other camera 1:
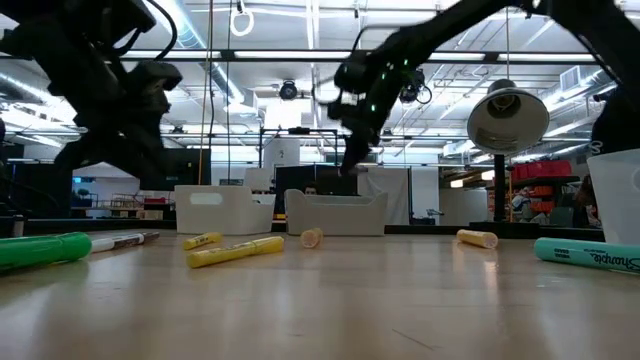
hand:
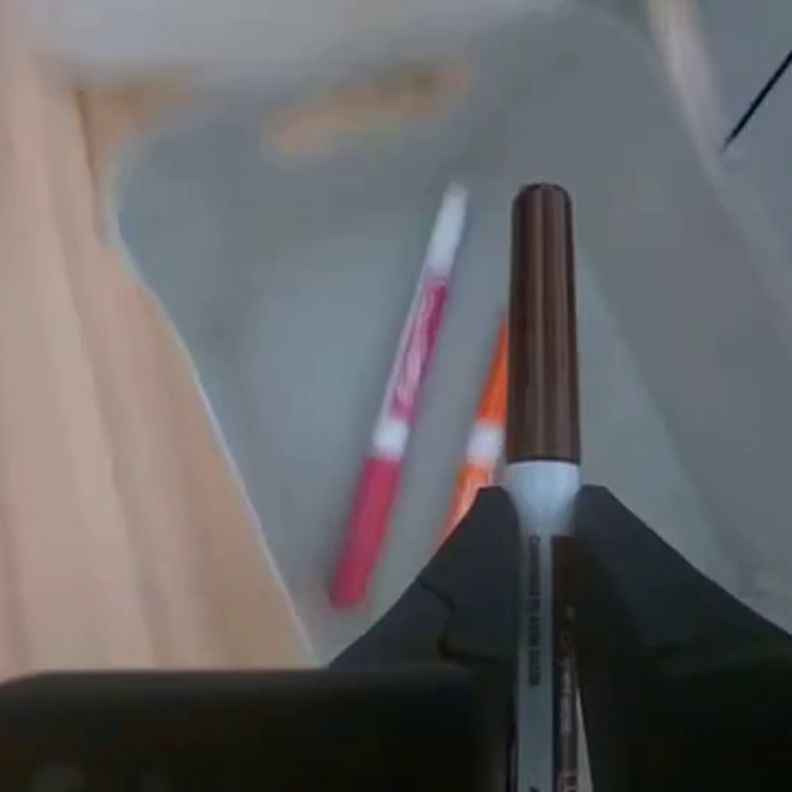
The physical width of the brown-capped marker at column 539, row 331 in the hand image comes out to 0.01 meters.
